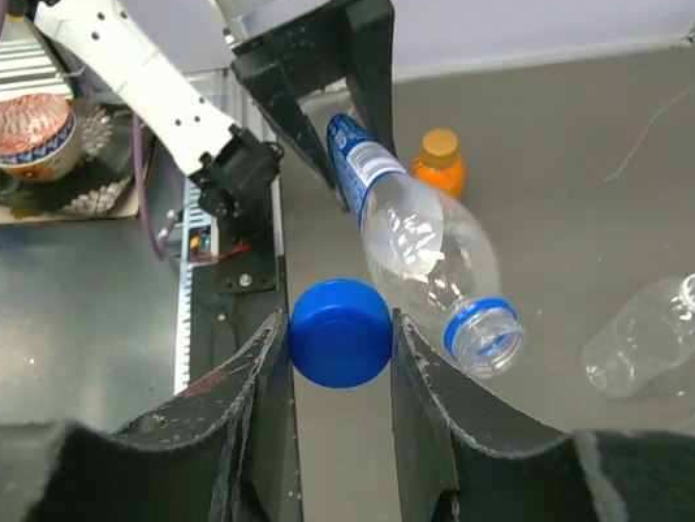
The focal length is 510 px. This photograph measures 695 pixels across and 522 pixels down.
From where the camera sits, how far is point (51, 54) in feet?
2.386

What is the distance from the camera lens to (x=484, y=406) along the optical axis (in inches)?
3.29

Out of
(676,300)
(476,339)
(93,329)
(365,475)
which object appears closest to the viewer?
(476,339)

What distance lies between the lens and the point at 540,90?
0.754m

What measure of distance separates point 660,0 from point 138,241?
0.877 metres

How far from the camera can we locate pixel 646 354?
428mm

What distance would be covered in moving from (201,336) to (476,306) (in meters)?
0.452

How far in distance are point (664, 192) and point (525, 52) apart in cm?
35.4

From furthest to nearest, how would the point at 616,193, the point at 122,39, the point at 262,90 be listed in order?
the point at 616,193 > the point at 122,39 > the point at 262,90

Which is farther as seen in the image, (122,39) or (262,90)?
(122,39)

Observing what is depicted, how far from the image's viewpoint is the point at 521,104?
74.2 cm

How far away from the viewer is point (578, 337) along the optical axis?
0.561m

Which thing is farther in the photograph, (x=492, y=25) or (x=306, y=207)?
(x=492, y=25)

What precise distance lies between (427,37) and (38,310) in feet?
2.235

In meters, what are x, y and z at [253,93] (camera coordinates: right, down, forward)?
(-0.045, -0.079, 0.241)

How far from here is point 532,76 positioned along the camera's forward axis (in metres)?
0.770

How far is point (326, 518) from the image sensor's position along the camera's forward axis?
48.7 centimetres

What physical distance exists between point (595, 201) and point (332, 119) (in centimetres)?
48.4

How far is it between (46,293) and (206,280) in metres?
0.198

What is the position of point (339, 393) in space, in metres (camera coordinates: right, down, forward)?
(-0.009, 0.142, 0.547)

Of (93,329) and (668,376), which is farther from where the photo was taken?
(93,329)

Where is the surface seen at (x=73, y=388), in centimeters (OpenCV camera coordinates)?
(-30.1, 14.0, 56.2)

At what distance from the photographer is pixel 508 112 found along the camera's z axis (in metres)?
0.736
